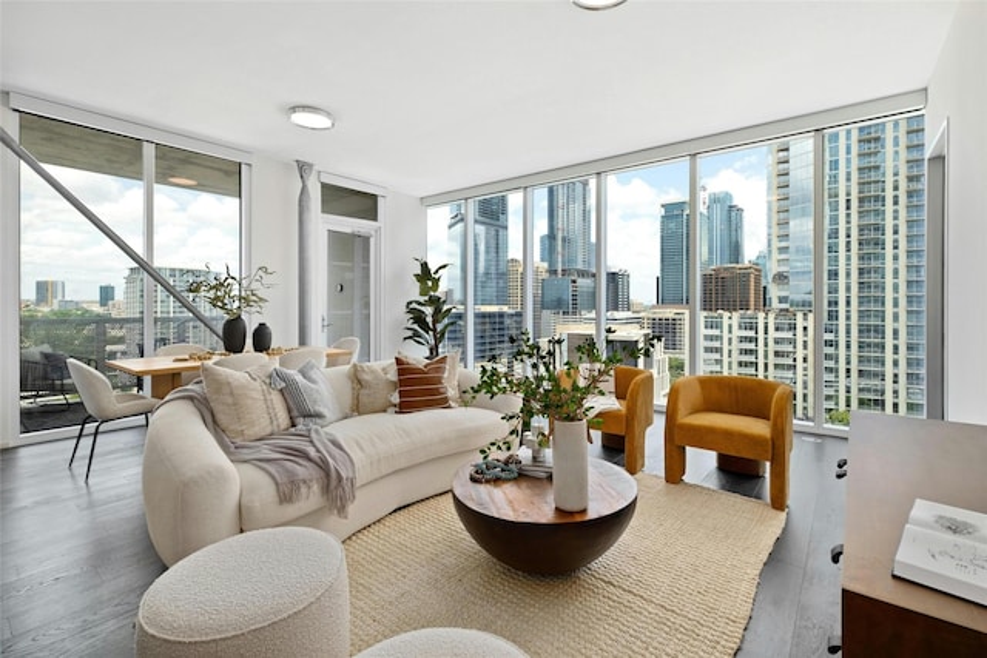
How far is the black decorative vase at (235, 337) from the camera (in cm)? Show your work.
Edge pixels: (236, 315), (236, 353)
Real span ≈ 30.0 cm
Span in pixels = 353 - 315 = 38 px
Focal length ≈ 480 px
Depth = focal length * real span / span in pixels = 480 * 30.0 / 38 = 378.9 cm
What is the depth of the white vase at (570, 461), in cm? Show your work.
Edge pixels: (570, 421), (569, 513)
Real span ≈ 36.1 cm
Span in pixels = sqrt((570 - 569)^2 + (513 - 421)^2) = 92 px
Depth = focal length * real span / span in pixels = 480 * 36.1 / 92 = 188.3 cm
